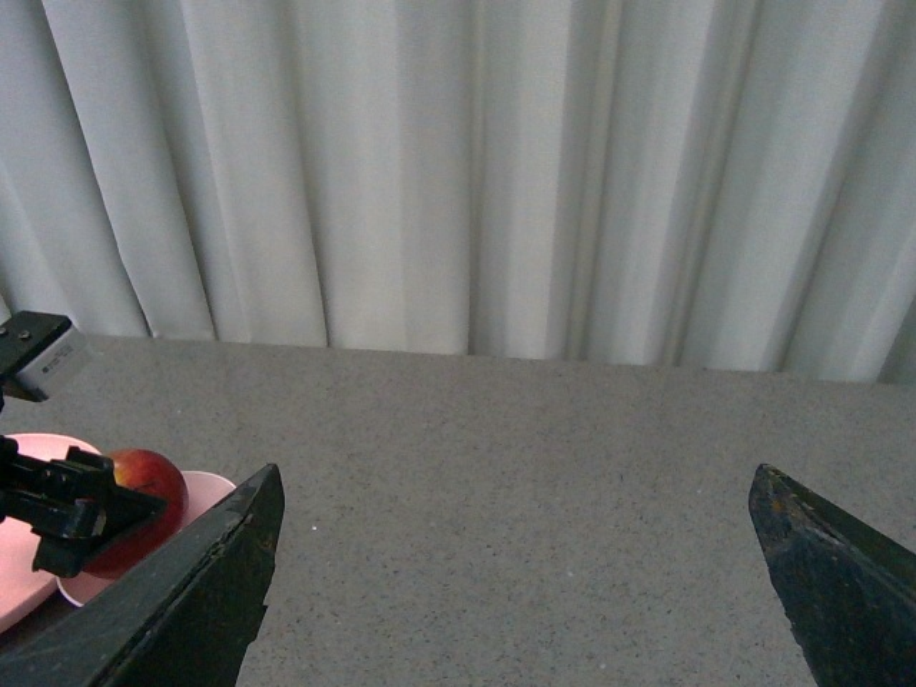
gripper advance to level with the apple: 210 mm.
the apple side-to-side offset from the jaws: 218 mm left.
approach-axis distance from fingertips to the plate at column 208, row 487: 254 mm.
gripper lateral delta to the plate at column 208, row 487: 205 mm left.
